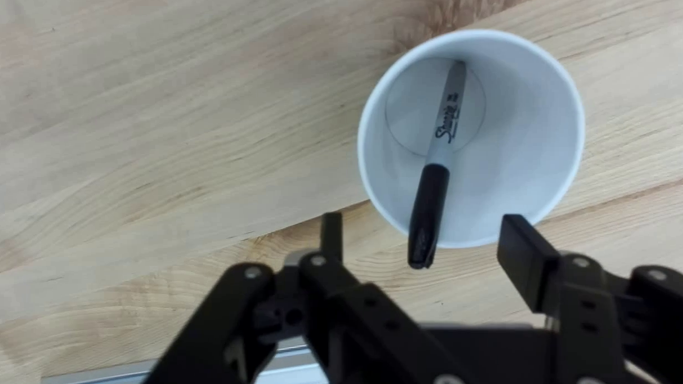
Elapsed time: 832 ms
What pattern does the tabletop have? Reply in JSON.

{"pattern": "wood grain"}

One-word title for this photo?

Marker

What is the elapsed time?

The elapsed time is 832 ms.

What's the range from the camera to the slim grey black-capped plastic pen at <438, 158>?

around 18.8cm

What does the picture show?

A grey marker with a black cap rests in a white cup on a wooden surface, with black gripper fingers in the foreground.

